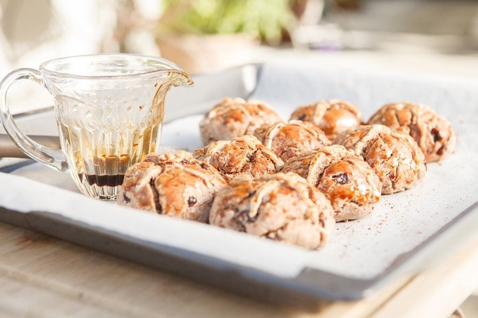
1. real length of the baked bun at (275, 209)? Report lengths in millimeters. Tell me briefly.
Measured end to end, the baked bun at (275, 209) is approximately 72 millimeters.
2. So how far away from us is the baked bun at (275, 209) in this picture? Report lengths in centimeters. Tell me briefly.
The camera is separated from the baked bun at (275, 209) by 51.8 centimeters.
